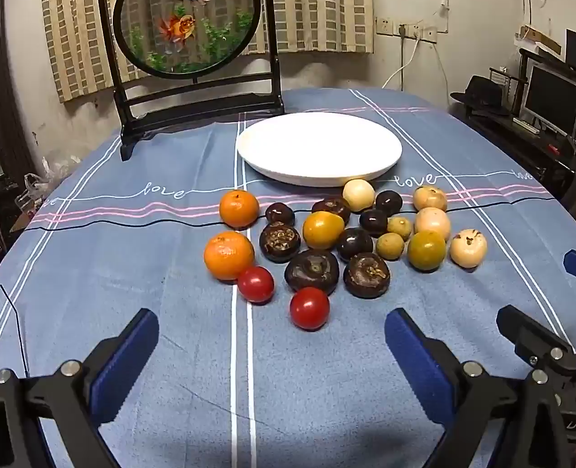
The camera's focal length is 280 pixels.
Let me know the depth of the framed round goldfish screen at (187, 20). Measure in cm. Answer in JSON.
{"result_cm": 40.4}
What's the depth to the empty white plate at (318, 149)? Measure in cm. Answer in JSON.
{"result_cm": 43.9}
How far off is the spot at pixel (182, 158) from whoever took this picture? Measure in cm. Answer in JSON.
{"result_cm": 44.4}
